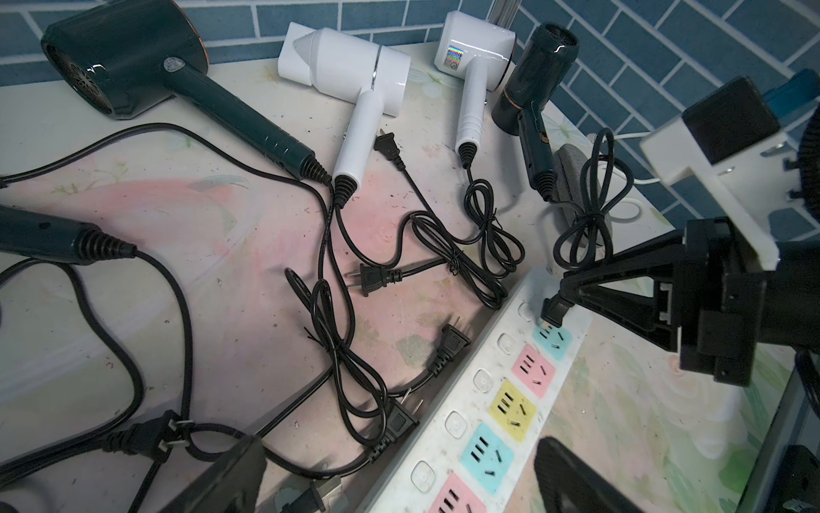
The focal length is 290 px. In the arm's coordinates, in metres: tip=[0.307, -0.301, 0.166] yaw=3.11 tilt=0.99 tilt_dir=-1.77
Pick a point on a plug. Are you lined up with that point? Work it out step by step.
Plug: pixel (552, 314)
Spot straight below the gripper: (352, 442)
Gap right in the image ~ 0.160 m
Gap up in the image ~ 0.091 m
Image right, in the arm's axes = (cos(yaw), sin(yaw)) = (cos(3.11), sin(3.11)) = (-1.000, 0.032)
Image up, in the arm's axes = (-sin(yaw), cos(yaw)) = (-0.032, -1.000)
Move = gap right * image right + gap up * image up = 0.160 * (-1.000, 0.032) + 0.091 * (-0.032, -1.000) = (-0.163, -0.086) m
Goal = tip + move = (0.307, -0.301) + (-0.163, -0.086) = (0.144, -0.387) m
Length of the move = sqrt((-0.163)**2 + (-0.086)**2) = 0.184 m
Lined up (within 0.02 m)? 0.184 >= 0.02, so no
